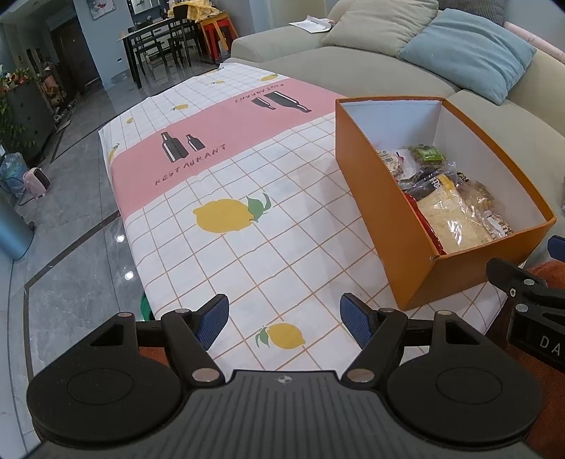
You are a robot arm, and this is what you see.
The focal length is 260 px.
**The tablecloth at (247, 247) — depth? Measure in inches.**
About 13.9 inches.

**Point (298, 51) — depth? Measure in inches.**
About 39.1 inches.

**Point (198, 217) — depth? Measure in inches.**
About 15.7 inches.

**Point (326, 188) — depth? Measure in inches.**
About 16.0 inches.

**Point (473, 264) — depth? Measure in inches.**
About 8.3 inches.

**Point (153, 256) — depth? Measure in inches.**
About 14.4 inches.

